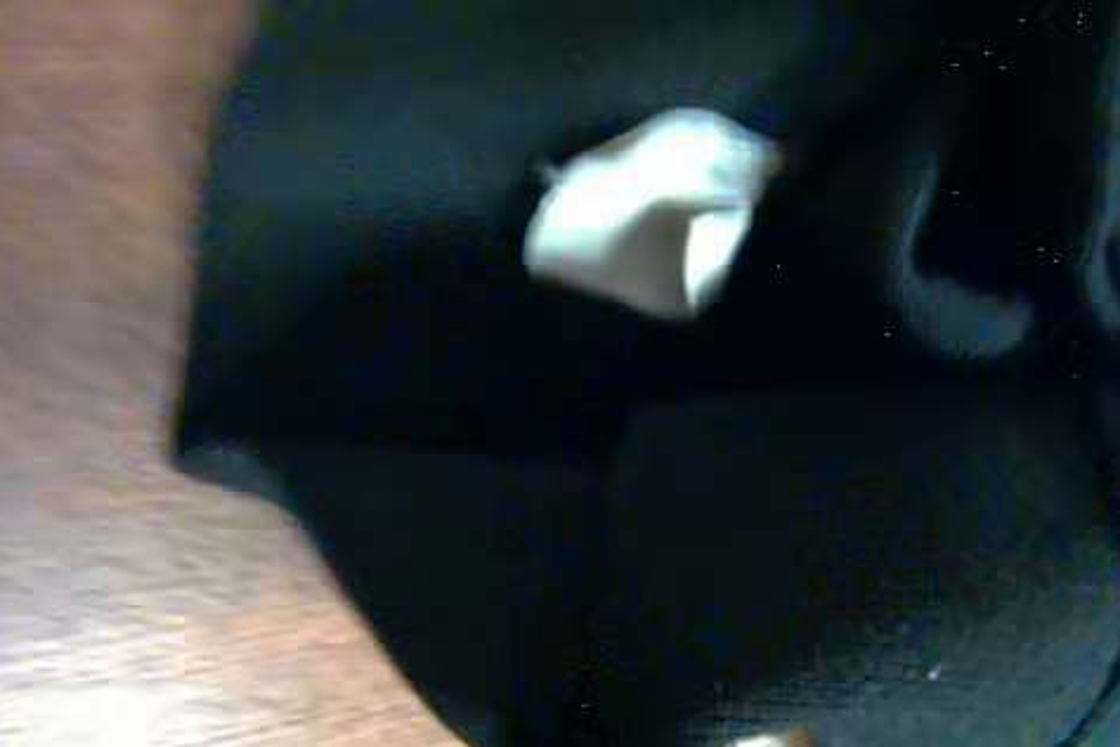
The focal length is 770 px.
The white label located at (650,216): how wide?
1. 3.1 cm
2. 1.8 cm
Answer: 1. 3.1 cm
What is the distance between the camera and the white label located at (650,216)?
1. 22.9 cm
2. 11.0 cm
Answer: 2. 11.0 cm
